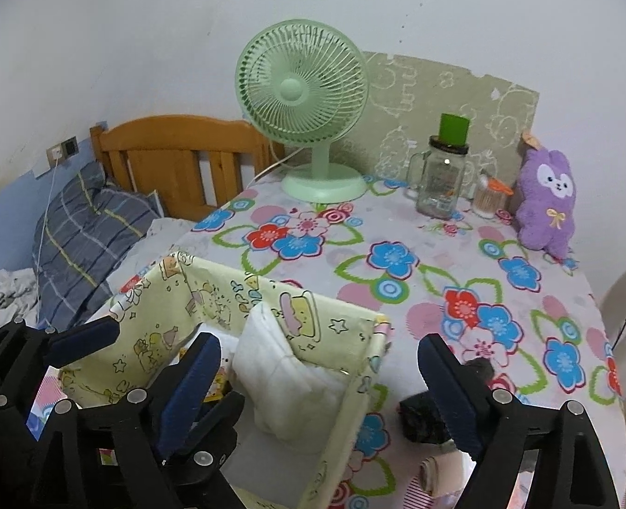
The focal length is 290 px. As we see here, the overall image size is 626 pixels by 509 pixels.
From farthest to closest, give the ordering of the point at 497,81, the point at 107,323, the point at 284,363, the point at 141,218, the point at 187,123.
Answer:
the point at 141,218, the point at 187,123, the point at 497,81, the point at 284,363, the point at 107,323

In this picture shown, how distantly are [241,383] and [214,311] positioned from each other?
0.237ft

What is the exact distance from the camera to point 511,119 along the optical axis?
433mm

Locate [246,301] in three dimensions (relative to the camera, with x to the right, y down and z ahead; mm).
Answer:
(-55, 38, 227)

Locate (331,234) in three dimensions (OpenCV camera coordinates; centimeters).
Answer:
(2.8, -3.1, 44.2)

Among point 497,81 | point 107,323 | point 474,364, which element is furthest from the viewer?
point 497,81

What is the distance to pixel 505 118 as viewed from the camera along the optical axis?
43.9cm

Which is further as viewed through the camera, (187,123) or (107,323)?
(187,123)

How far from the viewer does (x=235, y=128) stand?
663 mm

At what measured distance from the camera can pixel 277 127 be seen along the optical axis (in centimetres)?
42.7

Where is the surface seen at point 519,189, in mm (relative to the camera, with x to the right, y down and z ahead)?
(410, -133, 452)

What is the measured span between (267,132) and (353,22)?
319 mm

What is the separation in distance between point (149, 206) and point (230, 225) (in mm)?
596

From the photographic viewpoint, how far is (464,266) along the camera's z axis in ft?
1.252

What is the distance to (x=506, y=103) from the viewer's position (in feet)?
1.376

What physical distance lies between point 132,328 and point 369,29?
63.8 centimetres

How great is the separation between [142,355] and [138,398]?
177mm

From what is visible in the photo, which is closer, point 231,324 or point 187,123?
point 231,324

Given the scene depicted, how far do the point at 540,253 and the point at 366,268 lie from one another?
355 mm

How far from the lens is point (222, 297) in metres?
0.239

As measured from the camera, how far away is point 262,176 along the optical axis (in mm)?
687

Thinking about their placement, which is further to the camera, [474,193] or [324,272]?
[474,193]

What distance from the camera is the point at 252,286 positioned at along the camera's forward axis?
0.218 metres
